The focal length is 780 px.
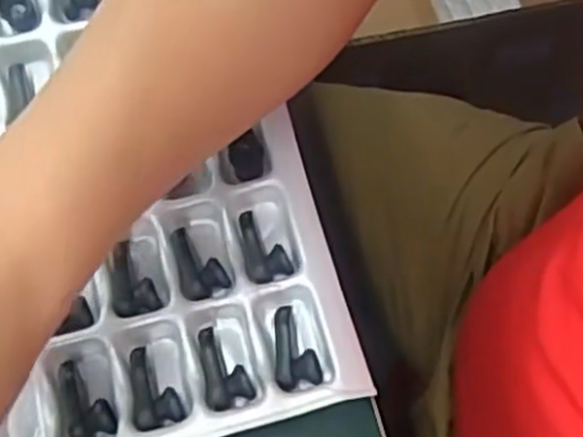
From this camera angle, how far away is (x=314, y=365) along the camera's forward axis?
329 millimetres

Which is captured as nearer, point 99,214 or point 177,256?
point 99,214

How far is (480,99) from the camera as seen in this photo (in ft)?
2.133

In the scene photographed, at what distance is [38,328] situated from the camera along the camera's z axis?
0.250m

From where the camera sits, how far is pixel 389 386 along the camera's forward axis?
648 millimetres

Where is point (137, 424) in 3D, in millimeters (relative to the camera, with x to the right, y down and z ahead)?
(-63, 85, 320)

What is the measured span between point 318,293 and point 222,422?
0.227 feet

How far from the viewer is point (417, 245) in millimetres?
596

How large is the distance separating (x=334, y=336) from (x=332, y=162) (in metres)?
0.310

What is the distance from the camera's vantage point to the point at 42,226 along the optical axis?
0.251m

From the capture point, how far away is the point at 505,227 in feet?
1.759

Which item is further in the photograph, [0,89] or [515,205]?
[515,205]

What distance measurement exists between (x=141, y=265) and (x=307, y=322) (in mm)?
81

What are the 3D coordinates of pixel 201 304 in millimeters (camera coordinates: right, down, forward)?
(-39, 38, 341)

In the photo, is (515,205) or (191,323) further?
(515,205)

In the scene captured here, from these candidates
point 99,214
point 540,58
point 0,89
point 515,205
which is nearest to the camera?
point 99,214

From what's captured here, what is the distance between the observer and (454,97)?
64.8cm

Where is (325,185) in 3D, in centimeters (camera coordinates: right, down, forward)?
(2.7, -2.6, 62.3)

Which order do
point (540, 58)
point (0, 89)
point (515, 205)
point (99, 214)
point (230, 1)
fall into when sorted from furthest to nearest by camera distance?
1. point (540, 58)
2. point (515, 205)
3. point (0, 89)
4. point (230, 1)
5. point (99, 214)

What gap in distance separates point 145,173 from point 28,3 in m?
0.153

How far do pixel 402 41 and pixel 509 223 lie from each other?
0.193 metres

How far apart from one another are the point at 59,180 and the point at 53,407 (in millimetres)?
114

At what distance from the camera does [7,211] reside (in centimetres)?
25.1
